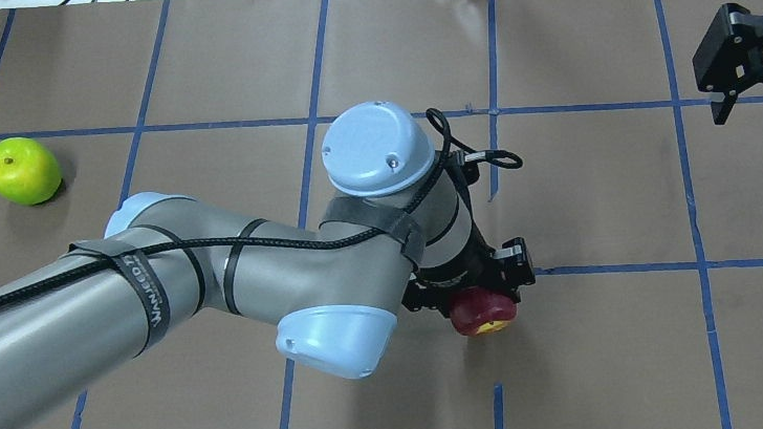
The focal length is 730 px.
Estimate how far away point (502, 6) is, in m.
1.047
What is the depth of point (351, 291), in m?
0.512
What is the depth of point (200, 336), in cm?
87.0
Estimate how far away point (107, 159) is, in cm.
98.6
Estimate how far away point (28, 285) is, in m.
0.412
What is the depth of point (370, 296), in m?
0.516
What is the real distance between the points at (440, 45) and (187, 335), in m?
0.519
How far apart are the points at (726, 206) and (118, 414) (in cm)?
76.0
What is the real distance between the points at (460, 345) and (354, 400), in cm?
13.5
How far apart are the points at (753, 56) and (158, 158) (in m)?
0.781
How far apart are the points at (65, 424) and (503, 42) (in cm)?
73.6
